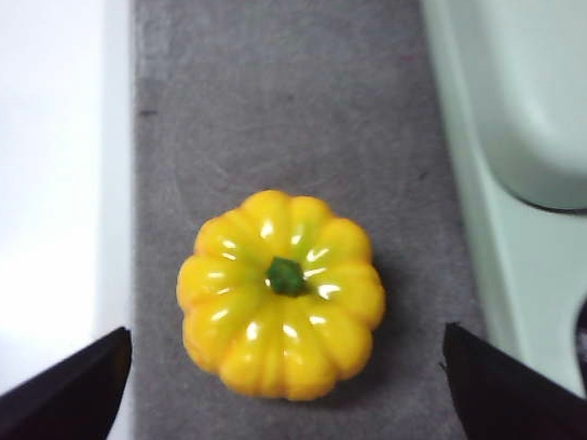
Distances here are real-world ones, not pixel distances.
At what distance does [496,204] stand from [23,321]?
0.675ft

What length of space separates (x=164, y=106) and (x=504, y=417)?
21.3 centimetres

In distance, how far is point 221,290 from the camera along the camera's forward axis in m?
0.16

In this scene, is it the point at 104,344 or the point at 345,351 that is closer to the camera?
the point at 104,344

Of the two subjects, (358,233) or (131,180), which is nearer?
(358,233)

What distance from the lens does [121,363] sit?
0.12m

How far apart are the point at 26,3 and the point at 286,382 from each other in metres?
0.26

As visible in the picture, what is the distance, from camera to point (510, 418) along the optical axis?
0.09 metres

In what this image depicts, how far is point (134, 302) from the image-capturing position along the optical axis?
0.724 ft

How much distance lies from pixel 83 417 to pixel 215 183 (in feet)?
0.50

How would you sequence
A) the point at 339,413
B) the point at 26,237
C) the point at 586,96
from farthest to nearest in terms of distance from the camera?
the point at 26,237 > the point at 339,413 > the point at 586,96

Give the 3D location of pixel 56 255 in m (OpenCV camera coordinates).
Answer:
(-0.111, 0.016, 0.228)

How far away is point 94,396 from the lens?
0.10 meters

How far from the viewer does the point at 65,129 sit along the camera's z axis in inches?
9.74

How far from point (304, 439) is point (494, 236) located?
11.2cm

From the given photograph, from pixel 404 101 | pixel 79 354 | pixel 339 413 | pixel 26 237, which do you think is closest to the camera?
pixel 79 354

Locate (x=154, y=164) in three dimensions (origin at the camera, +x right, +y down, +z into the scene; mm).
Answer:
(-69, -28, 241)

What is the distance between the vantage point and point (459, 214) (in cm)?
23.3

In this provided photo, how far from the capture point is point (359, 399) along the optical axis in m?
0.21

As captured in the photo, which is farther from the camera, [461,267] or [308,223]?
[461,267]

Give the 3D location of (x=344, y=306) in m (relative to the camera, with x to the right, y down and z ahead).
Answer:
(0.017, 0.029, 0.162)

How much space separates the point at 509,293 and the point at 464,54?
0.09 meters

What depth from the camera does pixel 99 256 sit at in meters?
0.23
